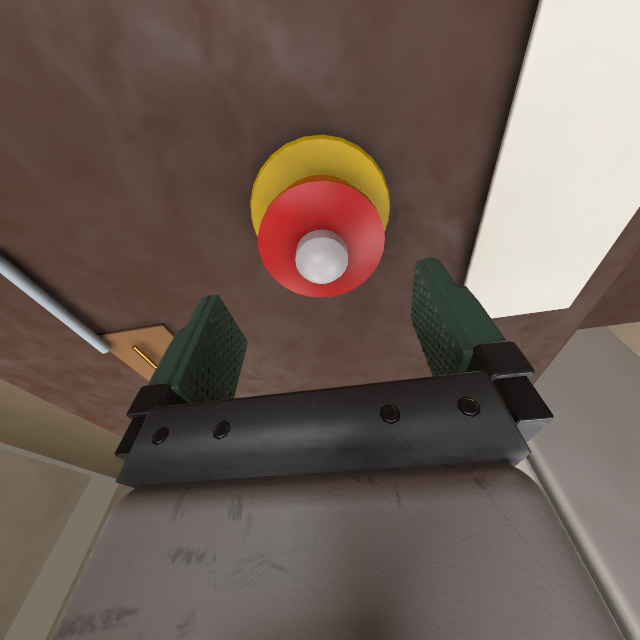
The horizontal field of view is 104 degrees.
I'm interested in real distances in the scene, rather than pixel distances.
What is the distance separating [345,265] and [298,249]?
3.1 centimetres

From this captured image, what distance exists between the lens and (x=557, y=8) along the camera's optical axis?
126 mm

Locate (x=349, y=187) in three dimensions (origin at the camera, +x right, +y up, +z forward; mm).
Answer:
(17, 76, 144)

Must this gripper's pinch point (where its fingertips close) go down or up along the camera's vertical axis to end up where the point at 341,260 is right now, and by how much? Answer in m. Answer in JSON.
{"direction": "up", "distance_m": 0.030}

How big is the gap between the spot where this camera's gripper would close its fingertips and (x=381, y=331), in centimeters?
20.6

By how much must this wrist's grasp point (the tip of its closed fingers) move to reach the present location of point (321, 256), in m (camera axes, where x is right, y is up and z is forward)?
(0.001, 0.031, 0.017)

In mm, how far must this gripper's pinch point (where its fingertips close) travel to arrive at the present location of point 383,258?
140

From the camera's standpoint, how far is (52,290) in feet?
0.875

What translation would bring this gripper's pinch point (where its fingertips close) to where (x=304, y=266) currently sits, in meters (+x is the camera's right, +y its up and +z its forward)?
(-0.009, 0.026, 0.023)

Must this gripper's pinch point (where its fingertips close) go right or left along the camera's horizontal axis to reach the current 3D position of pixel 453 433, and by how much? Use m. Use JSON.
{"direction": "right", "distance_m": 0.029}

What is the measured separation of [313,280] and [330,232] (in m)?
0.031

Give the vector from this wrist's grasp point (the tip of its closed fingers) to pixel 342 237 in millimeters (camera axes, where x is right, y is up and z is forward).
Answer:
(15, 46, 30)

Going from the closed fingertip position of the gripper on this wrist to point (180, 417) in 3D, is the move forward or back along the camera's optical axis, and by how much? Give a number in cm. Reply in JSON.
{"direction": "back", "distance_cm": 6.1}

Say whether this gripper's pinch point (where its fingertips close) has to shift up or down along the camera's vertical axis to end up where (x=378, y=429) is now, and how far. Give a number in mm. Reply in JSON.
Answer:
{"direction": "down", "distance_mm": 32}

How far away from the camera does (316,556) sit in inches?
1.74

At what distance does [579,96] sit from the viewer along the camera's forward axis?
0.150m

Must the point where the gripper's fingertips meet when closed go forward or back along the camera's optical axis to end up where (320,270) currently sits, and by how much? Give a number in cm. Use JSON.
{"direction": "forward", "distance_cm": 2.2}

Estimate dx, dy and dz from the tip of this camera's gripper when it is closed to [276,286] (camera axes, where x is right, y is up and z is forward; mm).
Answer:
(-46, 29, 136)

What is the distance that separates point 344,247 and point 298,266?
0.031 meters

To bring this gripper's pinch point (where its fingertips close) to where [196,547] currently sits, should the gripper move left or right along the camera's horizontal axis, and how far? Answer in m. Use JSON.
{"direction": "left", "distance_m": 0.024}
